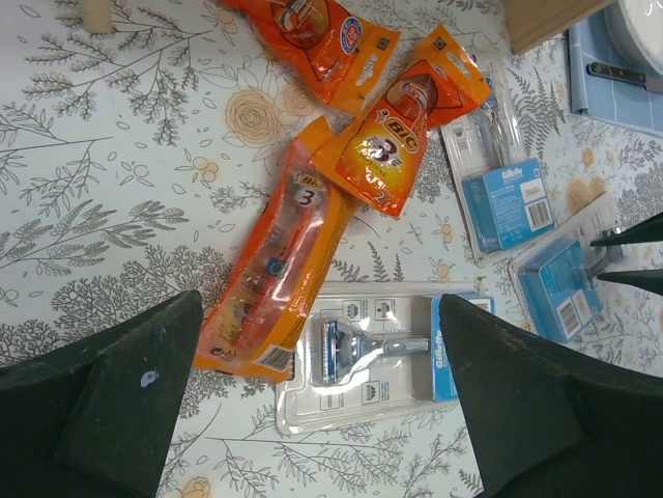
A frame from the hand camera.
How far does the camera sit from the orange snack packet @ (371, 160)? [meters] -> approximately 0.284 m
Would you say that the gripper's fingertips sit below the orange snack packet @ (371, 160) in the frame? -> yes
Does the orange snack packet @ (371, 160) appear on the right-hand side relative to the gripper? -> yes
